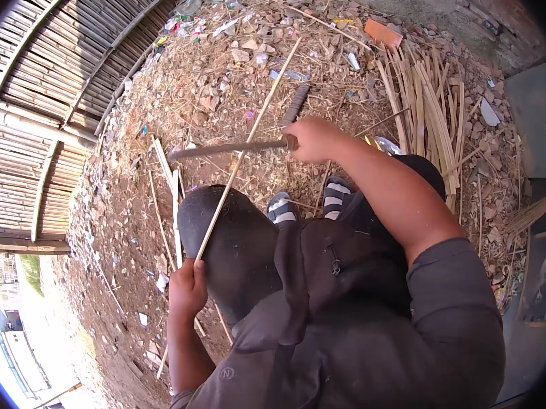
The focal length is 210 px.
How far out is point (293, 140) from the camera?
1.252 ft

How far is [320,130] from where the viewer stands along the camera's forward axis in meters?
0.351

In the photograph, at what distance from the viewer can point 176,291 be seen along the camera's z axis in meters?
0.340

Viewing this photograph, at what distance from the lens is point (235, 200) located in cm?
42.6

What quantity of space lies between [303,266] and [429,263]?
0.170 m

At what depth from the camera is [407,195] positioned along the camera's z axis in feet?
0.812

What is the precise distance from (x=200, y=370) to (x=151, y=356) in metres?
0.960

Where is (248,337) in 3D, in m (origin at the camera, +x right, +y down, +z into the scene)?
(-0.038, 0.215, 0.288)

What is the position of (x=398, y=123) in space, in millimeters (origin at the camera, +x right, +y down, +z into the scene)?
(484, -307, 657)

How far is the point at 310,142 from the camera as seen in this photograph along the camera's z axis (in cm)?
36.5

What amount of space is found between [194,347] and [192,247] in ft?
0.691

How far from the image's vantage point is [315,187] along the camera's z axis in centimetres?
76.8

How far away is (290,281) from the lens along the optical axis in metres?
0.253

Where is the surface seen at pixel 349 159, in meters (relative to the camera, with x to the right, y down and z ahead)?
(0.128, -0.075, 0.331)

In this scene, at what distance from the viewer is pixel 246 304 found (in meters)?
0.411

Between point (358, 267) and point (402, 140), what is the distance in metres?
0.647
